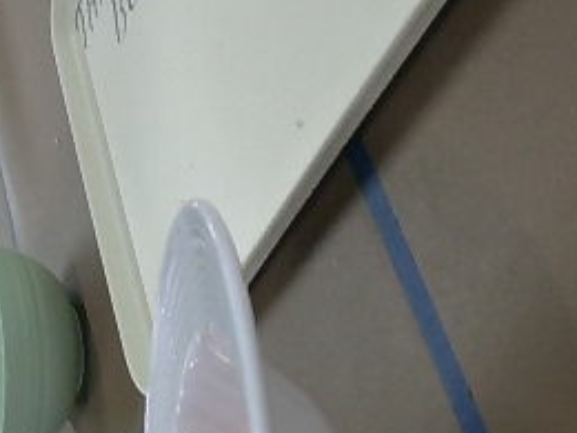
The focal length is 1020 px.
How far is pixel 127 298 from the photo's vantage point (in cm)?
50.4

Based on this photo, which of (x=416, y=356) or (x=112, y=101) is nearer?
(x=416, y=356)

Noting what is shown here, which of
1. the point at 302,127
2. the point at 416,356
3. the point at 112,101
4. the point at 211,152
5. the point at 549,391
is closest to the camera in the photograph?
the point at 549,391

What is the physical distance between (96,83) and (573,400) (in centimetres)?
37.1

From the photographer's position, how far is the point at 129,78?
512mm

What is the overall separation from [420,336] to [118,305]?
23.5 centimetres

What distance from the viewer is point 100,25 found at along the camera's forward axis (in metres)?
0.553

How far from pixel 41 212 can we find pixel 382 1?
0.411 m

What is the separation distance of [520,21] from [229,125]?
0.542ft

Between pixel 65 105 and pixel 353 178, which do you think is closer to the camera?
pixel 353 178

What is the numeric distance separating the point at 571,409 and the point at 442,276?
58 mm

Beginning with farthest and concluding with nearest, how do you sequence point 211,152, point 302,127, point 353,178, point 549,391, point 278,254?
point 211,152, point 278,254, point 302,127, point 353,178, point 549,391

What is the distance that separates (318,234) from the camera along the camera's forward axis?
358mm

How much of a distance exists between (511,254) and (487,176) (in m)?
0.023

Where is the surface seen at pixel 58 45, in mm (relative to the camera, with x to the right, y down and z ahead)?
(-134, -100, 595)

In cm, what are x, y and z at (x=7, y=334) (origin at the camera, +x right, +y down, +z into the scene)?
(-15.3, 6.4, 54.7)

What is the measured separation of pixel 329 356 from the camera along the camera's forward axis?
1.160ft

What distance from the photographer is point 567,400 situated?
0.835ft

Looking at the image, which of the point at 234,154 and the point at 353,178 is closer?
the point at 353,178

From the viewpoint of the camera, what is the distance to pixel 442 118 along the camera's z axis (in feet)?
0.975

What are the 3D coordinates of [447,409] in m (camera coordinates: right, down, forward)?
(0.045, 0.055, 0.296)

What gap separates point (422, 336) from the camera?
0.306 metres

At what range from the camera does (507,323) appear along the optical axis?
0.900 feet
